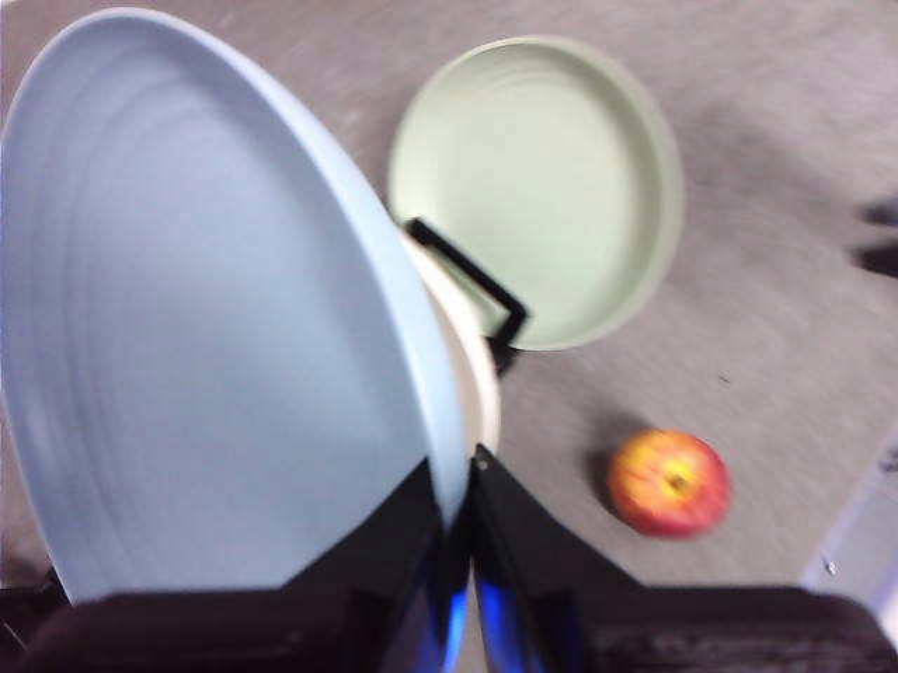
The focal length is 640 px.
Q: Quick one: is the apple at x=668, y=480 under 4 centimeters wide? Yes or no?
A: no
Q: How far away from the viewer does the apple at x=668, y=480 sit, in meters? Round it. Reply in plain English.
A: The depth of the apple at x=668, y=480 is 0.40 meters.
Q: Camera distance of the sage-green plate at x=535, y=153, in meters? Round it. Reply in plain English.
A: The sage-green plate at x=535, y=153 appears at a camera distance of 0.43 meters.
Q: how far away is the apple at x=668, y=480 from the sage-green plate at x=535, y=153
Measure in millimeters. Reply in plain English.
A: The sage-green plate at x=535, y=153 and the apple at x=668, y=480 sit about 229 millimeters from each other.
